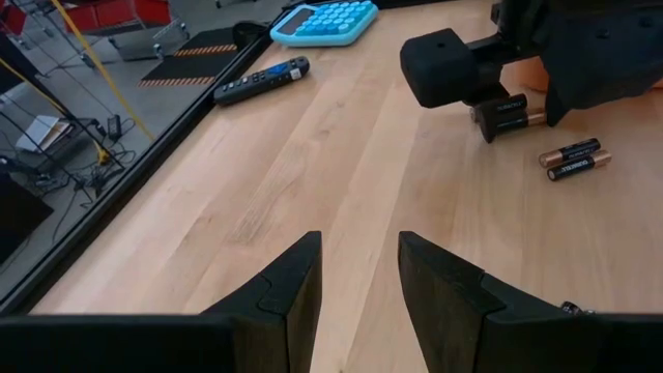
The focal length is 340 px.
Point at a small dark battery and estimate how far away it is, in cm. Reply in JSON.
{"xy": [597, 160], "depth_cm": 24.5}
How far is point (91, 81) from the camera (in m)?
3.52
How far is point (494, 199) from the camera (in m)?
0.25
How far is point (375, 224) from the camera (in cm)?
26.9
